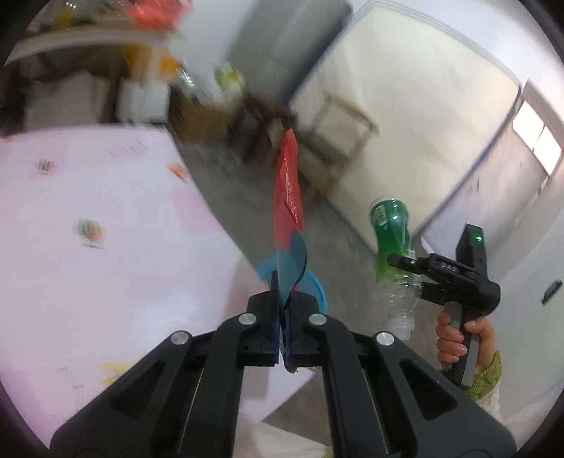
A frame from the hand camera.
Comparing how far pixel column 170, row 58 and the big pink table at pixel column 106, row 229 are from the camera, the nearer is the big pink table at pixel column 106, row 229.
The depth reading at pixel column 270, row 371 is twenty-one centimetres.
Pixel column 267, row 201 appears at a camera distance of one hundred twenty-nine centimetres.
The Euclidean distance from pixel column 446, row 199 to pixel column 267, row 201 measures one hundred eighteen centimetres.
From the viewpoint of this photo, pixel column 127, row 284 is twenty centimetres away.
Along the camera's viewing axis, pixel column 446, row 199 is one hundred twelve centimetres out.
